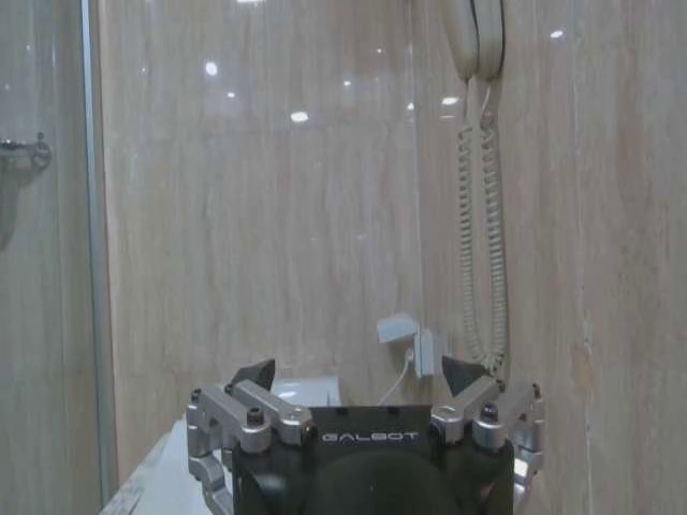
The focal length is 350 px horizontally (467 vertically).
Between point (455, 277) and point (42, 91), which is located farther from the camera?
point (42, 91)

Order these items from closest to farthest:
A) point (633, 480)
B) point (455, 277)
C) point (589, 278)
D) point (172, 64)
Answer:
point (633, 480)
point (589, 278)
point (455, 277)
point (172, 64)

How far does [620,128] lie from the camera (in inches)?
9.85

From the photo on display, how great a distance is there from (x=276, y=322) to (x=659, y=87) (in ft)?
3.509

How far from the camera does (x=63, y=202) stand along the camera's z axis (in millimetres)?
1140

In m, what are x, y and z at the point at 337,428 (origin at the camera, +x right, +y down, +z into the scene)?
(-0.005, 0.047, 0.134)

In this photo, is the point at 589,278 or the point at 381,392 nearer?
the point at 589,278

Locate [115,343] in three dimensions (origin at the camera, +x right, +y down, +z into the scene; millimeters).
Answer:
(-809, 207, 1193)

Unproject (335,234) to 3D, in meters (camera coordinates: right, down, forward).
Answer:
(-0.047, -0.073, 1.154)

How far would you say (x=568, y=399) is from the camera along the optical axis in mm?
329

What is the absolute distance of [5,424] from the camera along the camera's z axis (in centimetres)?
99.3

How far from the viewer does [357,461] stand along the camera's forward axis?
0.115 m

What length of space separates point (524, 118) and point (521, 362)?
0.701 feet

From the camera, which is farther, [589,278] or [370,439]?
[589,278]

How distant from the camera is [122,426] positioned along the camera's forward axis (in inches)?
46.60

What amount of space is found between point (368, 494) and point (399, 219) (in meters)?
1.064

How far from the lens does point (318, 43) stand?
114.9 cm

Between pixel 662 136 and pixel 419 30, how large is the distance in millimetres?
928

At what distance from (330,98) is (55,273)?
1.000 metres

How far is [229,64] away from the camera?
1.161 m

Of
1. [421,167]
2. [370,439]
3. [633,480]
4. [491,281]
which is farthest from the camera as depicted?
[421,167]

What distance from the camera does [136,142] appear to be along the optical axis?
3.880ft

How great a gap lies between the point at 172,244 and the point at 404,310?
798mm
